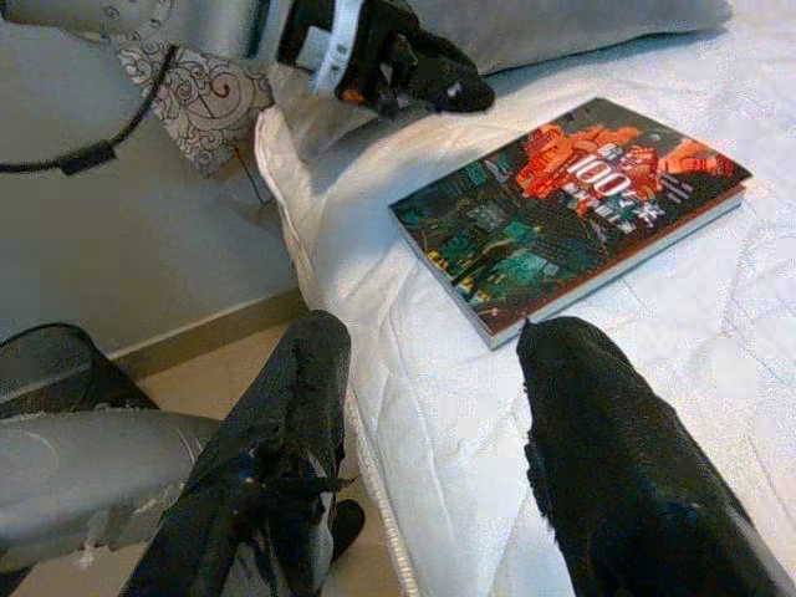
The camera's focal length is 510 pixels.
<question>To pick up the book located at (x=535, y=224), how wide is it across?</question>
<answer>About 20.4 cm across.</answer>
